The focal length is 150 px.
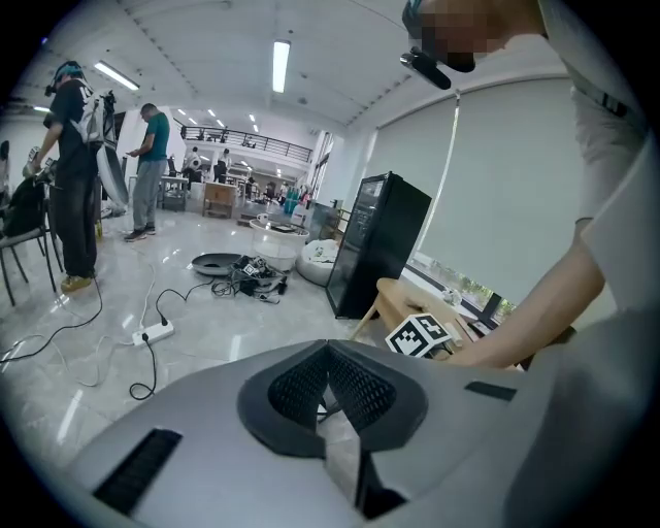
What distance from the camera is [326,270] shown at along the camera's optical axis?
1.463 m

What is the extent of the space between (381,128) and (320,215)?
202.5cm

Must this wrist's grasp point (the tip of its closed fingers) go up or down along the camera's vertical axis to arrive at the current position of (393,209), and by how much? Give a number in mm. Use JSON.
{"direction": "up", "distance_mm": 399}

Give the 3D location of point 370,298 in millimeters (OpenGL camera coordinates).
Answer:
(334, -245, -1136)

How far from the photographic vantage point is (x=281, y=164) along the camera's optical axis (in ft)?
19.722

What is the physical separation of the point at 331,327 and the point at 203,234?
2199mm

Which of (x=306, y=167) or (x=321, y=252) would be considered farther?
(x=306, y=167)

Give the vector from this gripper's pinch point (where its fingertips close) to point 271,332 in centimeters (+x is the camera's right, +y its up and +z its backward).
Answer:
(-32.8, -33.8, -74.0)

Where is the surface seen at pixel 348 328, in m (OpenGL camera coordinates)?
(0.157, -0.452, -1.078)

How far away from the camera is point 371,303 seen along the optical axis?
116.0 centimetres

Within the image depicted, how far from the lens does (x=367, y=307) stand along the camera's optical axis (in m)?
1.171

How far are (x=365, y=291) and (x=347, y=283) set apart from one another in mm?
153

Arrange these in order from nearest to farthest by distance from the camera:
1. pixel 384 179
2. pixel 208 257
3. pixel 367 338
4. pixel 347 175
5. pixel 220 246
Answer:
1. pixel 384 179
2. pixel 367 338
3. pixel 208 257
4. pixel 220 246
5. pixel 347 175

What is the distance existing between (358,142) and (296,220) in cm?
216.9

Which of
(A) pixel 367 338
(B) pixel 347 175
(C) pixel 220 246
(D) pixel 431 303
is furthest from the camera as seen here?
(B) pixel 347 175

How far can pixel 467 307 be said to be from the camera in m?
0.985

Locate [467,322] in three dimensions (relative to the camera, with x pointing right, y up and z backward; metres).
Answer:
(0.648, -0.258, -0.549)

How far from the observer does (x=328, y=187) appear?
384.0 centimetres

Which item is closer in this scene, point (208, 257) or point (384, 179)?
point (384, 179)

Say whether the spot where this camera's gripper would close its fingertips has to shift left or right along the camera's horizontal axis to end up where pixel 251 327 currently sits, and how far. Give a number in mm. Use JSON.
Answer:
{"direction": "left", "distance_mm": 450}

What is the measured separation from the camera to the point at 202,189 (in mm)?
2892

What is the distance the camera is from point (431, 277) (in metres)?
1.369

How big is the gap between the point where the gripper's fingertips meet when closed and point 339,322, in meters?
1.079

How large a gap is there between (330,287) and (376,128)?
307.8cm

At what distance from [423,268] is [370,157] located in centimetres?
231.6

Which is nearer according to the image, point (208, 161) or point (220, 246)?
point (220, 246)

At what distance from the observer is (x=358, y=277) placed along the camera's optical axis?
3.385ft
